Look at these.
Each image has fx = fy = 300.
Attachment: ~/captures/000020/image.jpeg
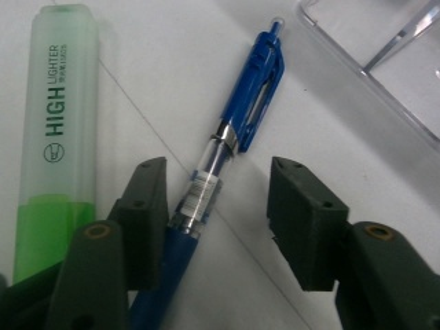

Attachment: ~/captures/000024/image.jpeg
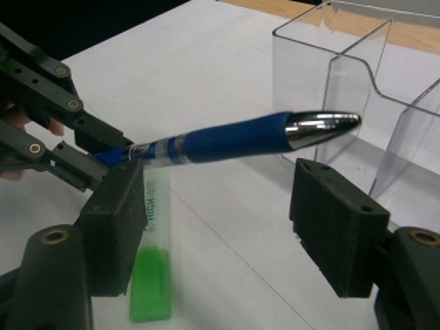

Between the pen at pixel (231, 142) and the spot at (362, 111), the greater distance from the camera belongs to the spot at (362, 111).
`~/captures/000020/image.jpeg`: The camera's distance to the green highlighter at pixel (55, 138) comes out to 3.8 in.
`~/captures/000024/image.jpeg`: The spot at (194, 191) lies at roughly 9.3 in from the camera.
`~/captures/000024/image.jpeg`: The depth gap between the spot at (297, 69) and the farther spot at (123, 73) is 7.8 in.
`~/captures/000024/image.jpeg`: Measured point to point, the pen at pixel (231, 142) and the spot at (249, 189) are 5.7 in apart.
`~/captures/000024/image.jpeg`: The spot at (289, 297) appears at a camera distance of 6.9 in.
